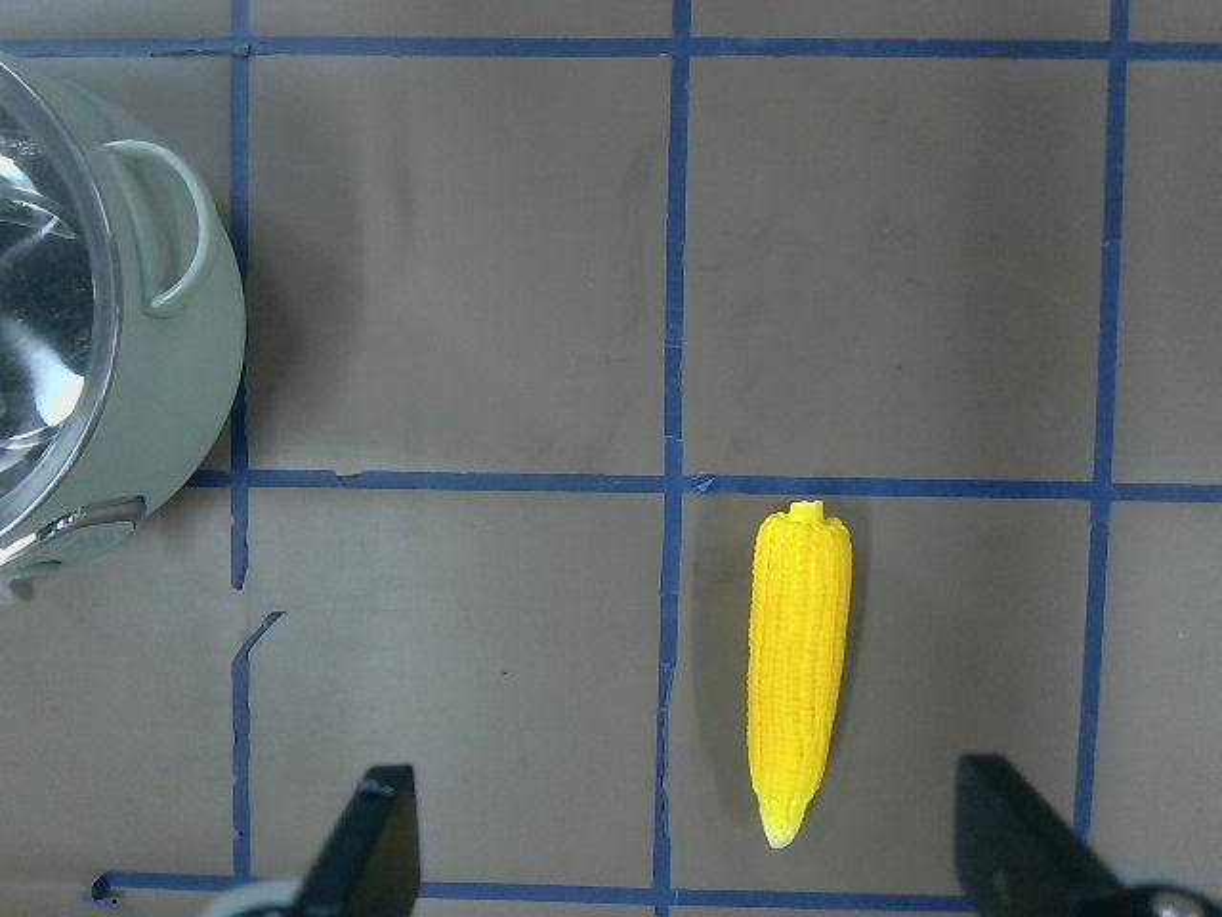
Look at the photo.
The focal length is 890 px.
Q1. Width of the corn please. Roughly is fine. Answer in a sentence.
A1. A grasp on the corn requires a jaw opening of about 48 mm.

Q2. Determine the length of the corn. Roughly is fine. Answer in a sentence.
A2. The longest measurement of the corn is around 187 mm.

